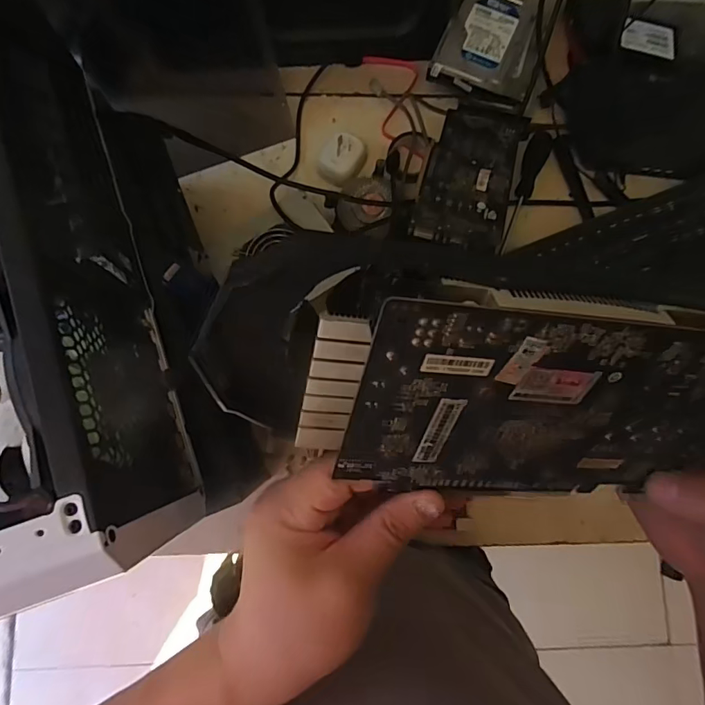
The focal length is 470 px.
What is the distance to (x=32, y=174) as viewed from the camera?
255 millimetres

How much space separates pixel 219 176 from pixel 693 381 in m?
0.569

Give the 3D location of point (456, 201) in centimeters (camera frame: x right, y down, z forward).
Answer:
(11.8, -17.1, 52.9)

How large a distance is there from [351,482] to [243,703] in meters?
0.107

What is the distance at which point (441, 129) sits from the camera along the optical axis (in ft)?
1.886

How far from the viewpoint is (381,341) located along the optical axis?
149 mm

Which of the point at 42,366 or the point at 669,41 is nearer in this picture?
the point at 42,366

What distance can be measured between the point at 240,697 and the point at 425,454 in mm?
133

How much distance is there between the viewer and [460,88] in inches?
22.33

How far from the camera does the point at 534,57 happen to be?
0.571 m

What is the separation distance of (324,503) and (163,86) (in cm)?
64.3

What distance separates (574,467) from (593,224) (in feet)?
1.442

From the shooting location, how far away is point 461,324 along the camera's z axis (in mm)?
148

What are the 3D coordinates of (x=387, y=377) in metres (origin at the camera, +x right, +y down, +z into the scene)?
(0.012, 0.009, 0.161)

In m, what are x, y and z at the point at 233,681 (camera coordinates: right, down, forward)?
(-0.052, 0.142, 0.202)

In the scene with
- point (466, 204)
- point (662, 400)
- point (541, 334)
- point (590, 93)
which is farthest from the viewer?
point (590, 93)

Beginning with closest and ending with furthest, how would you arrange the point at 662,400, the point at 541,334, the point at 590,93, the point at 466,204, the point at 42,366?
the point at 541,334 → the point at 662,400 → the point at 42,366 → the point at 466,204 → the point at 590,93

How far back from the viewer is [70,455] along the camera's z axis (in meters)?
0.215

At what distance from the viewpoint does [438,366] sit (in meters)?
0.160

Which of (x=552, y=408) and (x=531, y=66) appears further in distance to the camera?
(x=531, y=66)

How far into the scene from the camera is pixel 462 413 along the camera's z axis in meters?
0.179

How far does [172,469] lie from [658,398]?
295 millimetres

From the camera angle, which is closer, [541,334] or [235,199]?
[541,334]
